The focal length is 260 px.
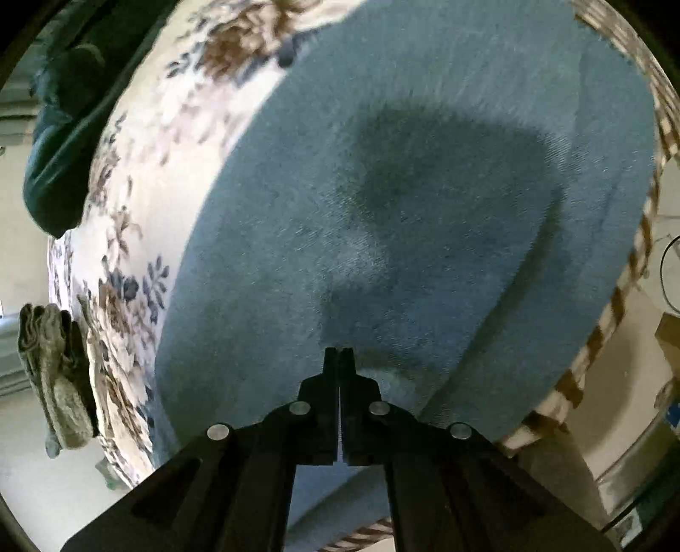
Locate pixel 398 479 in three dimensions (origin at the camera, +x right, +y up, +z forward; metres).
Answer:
(0.015, -0.044, 0.049)

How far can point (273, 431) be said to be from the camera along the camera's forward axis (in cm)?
6.8

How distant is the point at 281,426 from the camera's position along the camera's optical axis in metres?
0.07

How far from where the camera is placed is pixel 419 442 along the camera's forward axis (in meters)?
0.06

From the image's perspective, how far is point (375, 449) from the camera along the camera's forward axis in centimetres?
6.7

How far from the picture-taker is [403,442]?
0.06 meters

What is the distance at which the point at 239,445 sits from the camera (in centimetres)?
6.6

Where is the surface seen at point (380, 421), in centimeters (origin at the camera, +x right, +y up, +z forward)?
(1.4, -4.0, 7.4)

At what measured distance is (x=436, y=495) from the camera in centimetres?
4.2

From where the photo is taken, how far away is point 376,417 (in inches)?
2.96

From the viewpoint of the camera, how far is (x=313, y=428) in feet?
0.25
